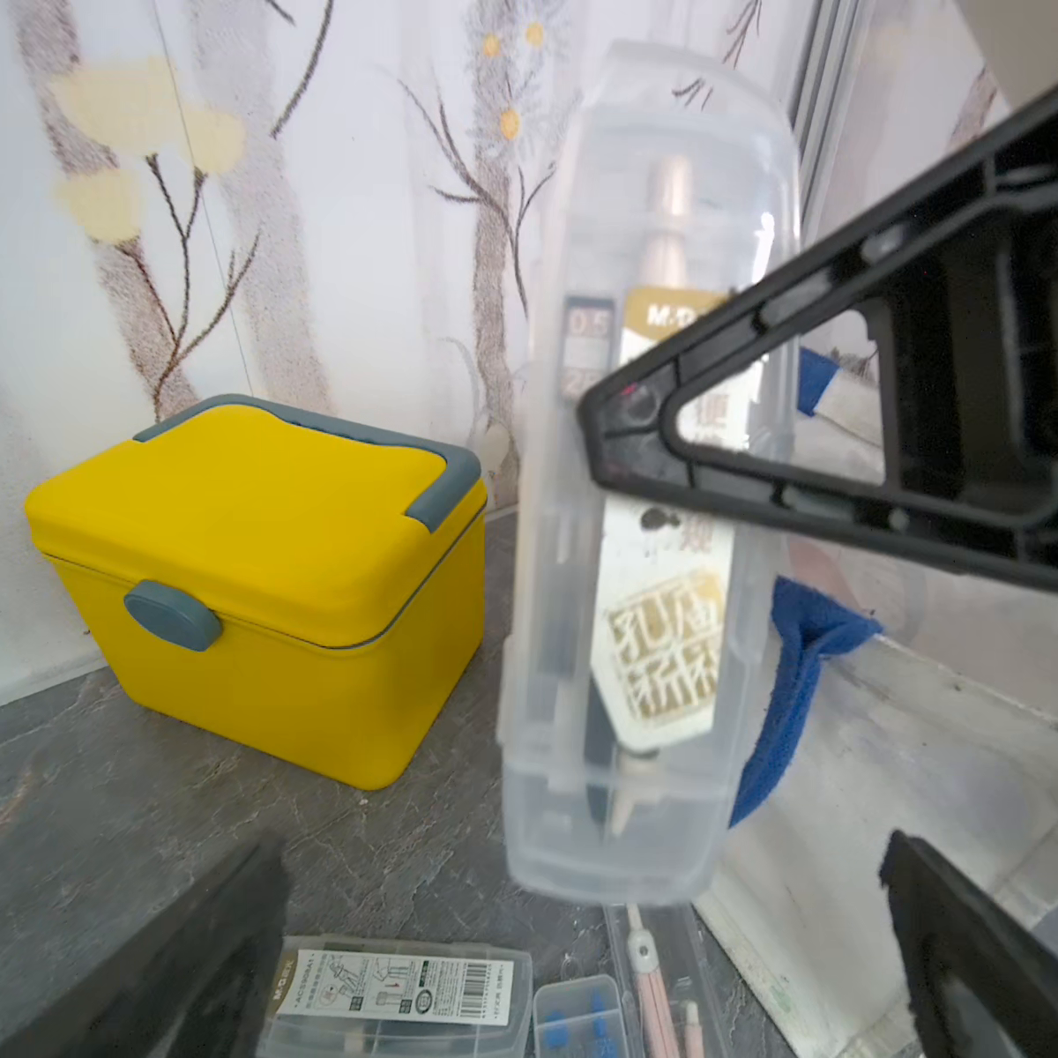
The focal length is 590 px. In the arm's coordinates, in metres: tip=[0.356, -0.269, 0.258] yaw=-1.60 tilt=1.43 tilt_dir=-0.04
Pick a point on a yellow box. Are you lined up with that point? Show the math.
Yellow box: pixel (263, 545)
Where the gripper would land if lowered straight down: below the image
Offset right in the image ~ -0.149 m
Offset up in the image ~ 0.181 m
Image right, in the arm's axes = (cos(yaw), sin(yaw)) = (cos(-1.60), sin(-1.60)) = (-0.029, -1.000)
Image up, in the arm's axes = (-sin(yaw), cos(yaw)) = (1.000, -0.029)
Move = offset right * image right + offset up * image up = -0.149 * (-0.029, -1.000) + 0.181 * (1.000, -0.029) = (0.185, 0.144) m
Target = tip + move = (0.356, -0.269) + (0.185, 0.144) = (0.541, -0.125) m
Distance to move = sqrt(0.185**2 + 0.144**2) = 0.234 m
Lined up (within 0.02 m)? 0.234 >= 0.02, so no
